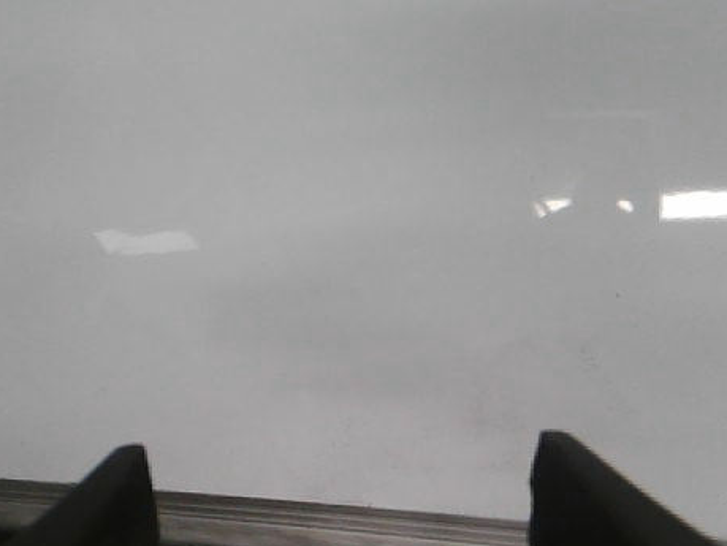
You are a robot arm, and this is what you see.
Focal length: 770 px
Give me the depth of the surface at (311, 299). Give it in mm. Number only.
246
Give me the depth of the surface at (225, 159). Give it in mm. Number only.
249
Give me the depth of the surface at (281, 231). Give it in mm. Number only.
246
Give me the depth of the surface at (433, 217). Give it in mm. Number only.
229
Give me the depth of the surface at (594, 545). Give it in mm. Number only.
93
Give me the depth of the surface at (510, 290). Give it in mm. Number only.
225
